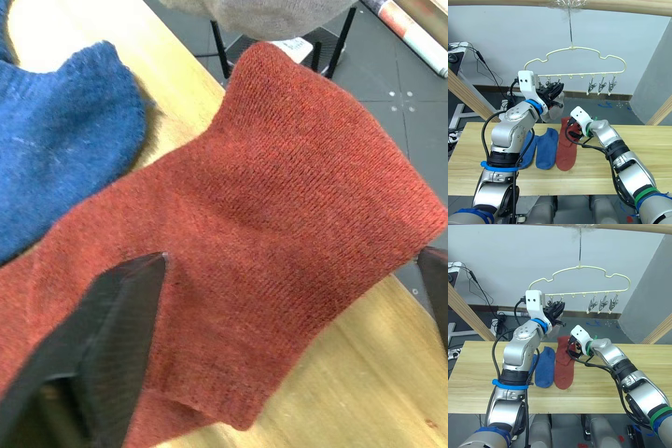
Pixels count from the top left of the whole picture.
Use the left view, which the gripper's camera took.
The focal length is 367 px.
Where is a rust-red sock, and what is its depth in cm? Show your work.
Pixel: (271, 214)
Endpoints: (96, 195), (266, 400)
Size in pixels = sqrt((266 - 96)^2 + (400 - 195)^2) = 266 px
Physical size ≈ 8.6 cm
Depth = focal length * physical size / size in pixels = 367 * 8.6 / 266 = 11.9 cm
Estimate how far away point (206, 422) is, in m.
0.113
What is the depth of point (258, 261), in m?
0.107
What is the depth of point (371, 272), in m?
0.103
